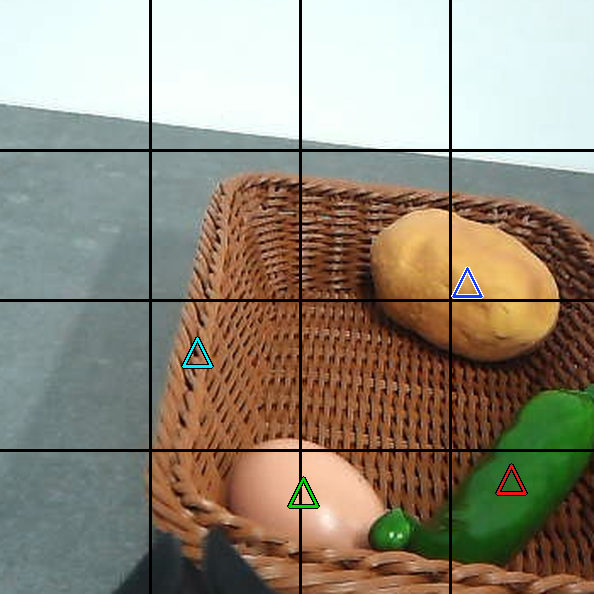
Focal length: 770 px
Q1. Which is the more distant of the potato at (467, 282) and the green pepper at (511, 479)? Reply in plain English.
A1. That's the potato.

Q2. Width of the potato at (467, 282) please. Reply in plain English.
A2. Just about 2.5 inches.

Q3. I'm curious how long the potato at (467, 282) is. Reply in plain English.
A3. around 3.5 inches

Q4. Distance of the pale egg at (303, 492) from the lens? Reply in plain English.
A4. Estimated at 9.5 inches.

